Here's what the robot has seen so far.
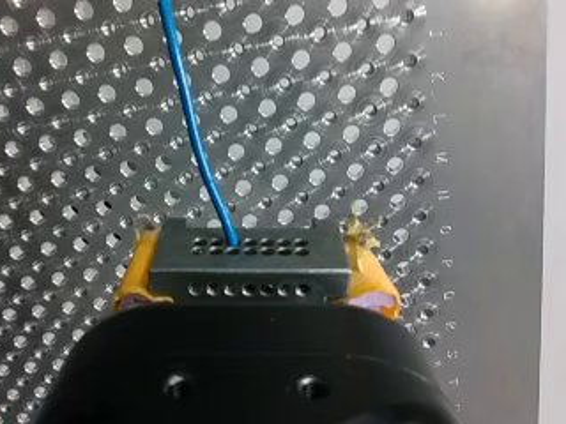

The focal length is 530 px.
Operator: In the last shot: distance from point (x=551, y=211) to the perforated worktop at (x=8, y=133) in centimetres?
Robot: 29.3
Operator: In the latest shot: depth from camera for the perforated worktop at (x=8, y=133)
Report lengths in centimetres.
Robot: 27.8
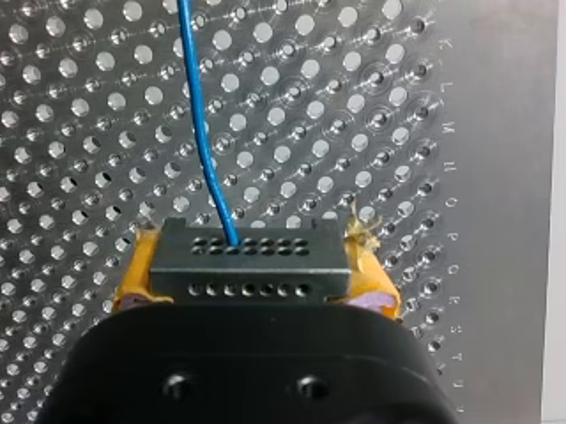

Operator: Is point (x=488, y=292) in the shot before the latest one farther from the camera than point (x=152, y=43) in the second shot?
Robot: Yes
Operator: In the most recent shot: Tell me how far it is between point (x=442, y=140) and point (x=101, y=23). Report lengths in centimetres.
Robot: 17.8
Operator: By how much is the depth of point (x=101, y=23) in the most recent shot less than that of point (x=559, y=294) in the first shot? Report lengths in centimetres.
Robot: 5.6
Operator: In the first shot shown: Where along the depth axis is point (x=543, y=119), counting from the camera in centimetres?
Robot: 26.8
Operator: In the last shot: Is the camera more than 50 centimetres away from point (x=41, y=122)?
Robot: No
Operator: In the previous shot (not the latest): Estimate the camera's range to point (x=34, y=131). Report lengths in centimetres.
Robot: 27.7
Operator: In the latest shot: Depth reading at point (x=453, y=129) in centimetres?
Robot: 27.0
